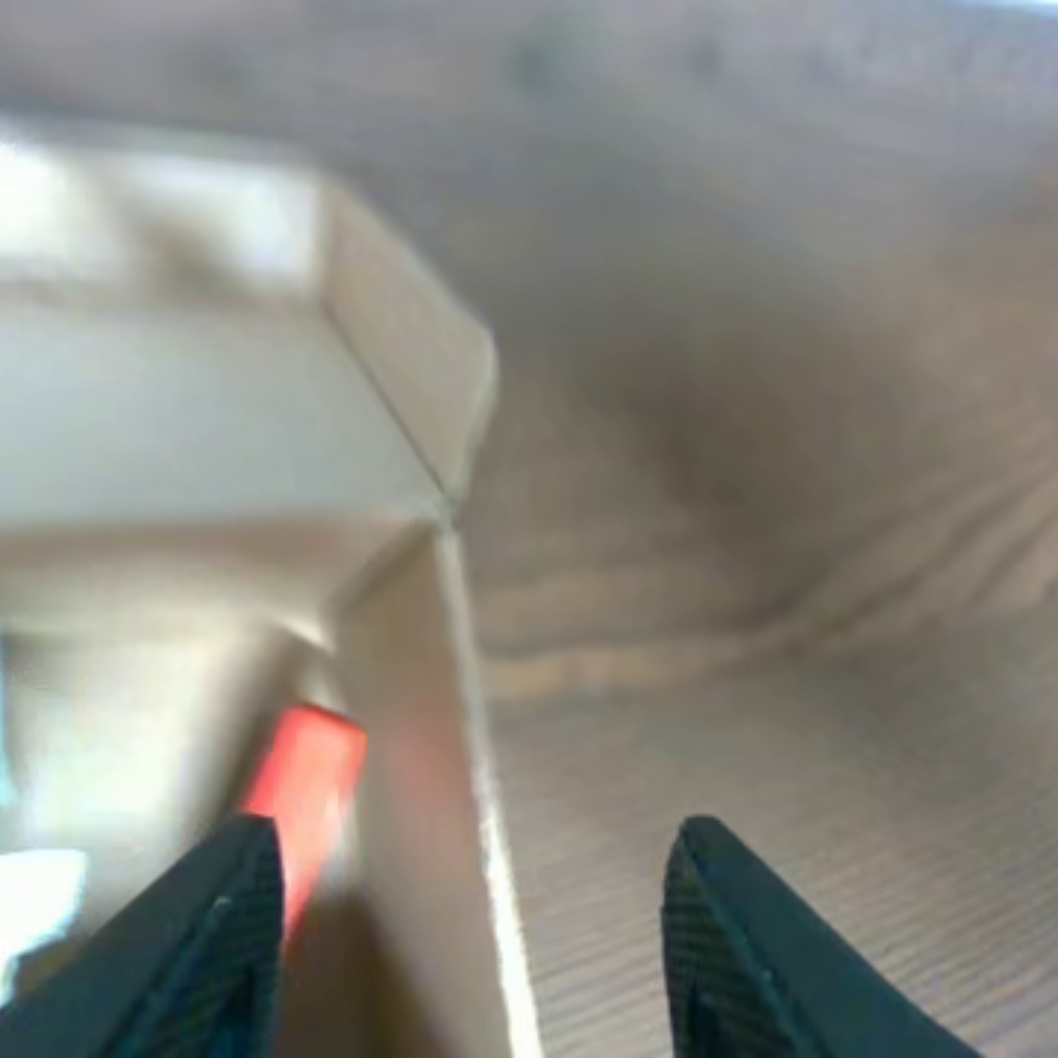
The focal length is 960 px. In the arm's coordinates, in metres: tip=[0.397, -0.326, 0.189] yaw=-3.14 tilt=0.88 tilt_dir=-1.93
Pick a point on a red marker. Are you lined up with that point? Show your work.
Red marker: pixel (315, 759)
Spot straight below the gripper: (189, 871)
Gap right in the image ~ 0.020 m
Gap up in the image ~ 0.027 m
Image right, in the arm's axes = (cos(yaw), sin(yaw)) = (cos(-3.14), sin(-3.14)) = (-1.000, -0.002)
Image up, in the arm's axes = (-sin(yaw), cos(yaw)) = (0.002, -1.000)
Move = gap right * image right + gap up * image up = 0.020 * (-1.000, -0.002) + 0.027 * (0.002, -1.000) = (-0.020, -0.027) m
Target = tip + move = (0.397, -0.326) + (-0.020, -0.027) = (0.377, -0.353) m
Distance to move = sqrt((-0.020)**2 + (-0.027)**2) = 0.034 m
Lined up (within 0.02 m)? 0.034 >= 0.02, so no
